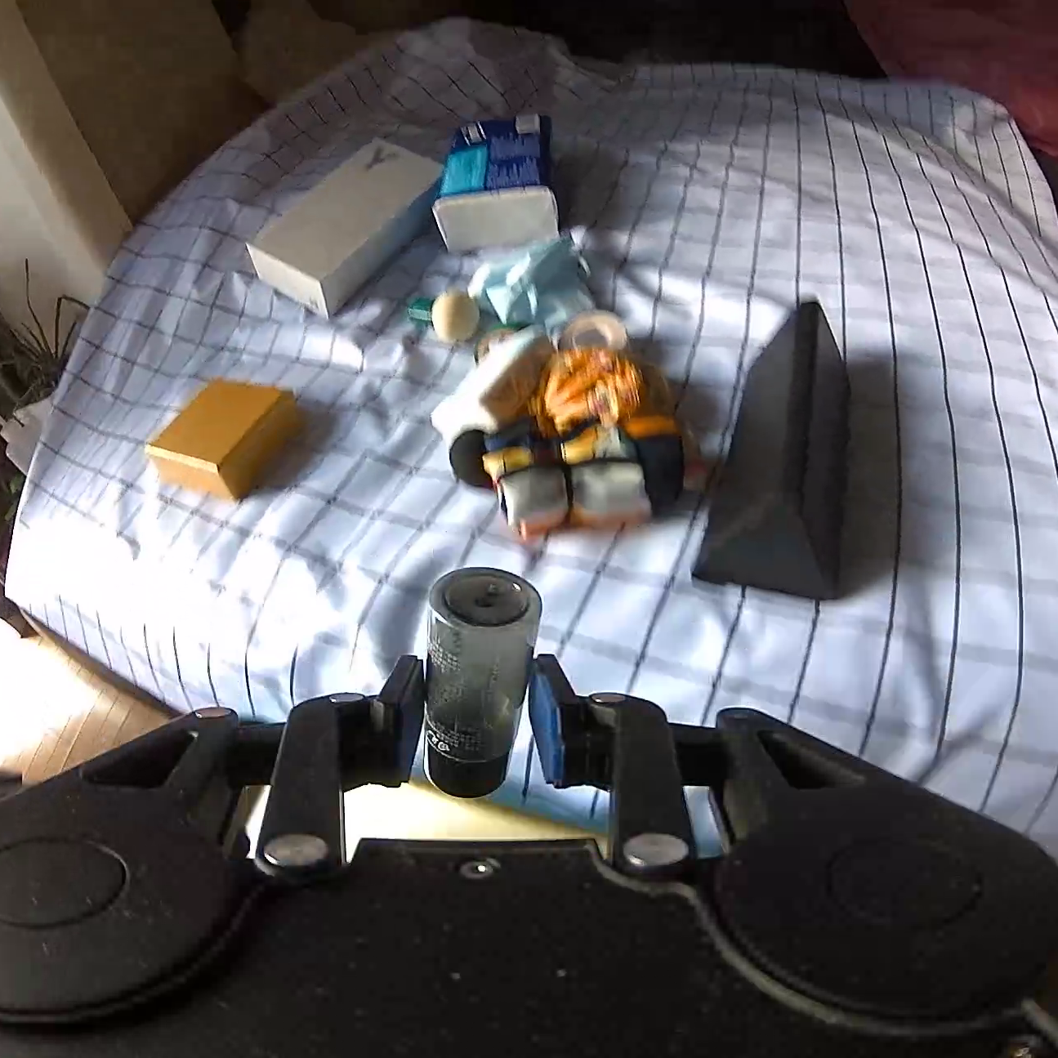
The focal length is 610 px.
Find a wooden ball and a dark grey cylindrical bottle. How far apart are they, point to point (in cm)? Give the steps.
Wooden ball: pixel (456, 315), depth: about 42.3 cm
Dark grey cylindrical bottle: pixel (479, 666), depth: about 12.5 cm
Difference across the image: about 18.3 cm
Depth difference = 42.3 - 12.5 = 29.8 cm
Straight-line distance = sqrt(difference across the image^2 + depth difference^2) = sqrt(18.3^2 + 29.8^2) = 35.0 cm
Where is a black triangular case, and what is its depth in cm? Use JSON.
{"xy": [792, 462], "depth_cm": 21.2}
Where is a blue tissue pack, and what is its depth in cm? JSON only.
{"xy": [497, 184], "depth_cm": 43.3}
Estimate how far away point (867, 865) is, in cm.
4.6
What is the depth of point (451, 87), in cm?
69.7
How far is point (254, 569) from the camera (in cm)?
34.6
